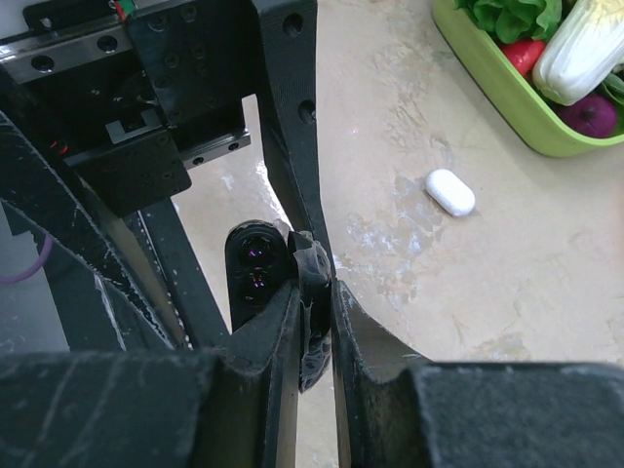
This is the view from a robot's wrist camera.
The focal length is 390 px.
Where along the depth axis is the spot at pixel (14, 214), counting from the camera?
419 millimeters
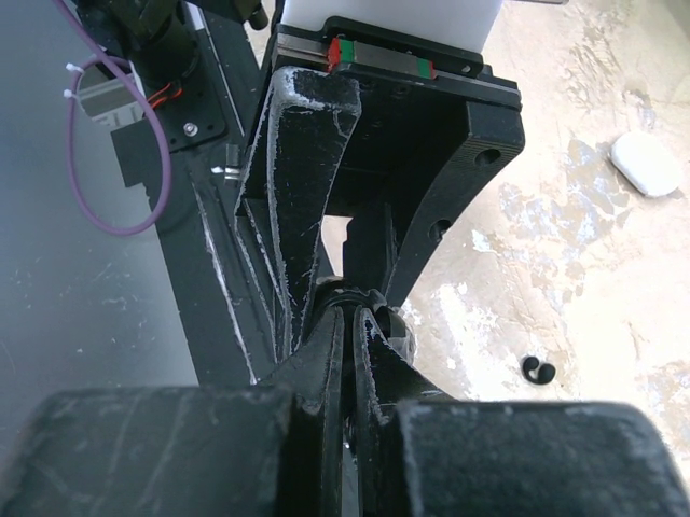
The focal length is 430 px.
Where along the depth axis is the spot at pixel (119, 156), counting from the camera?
431 millimeters
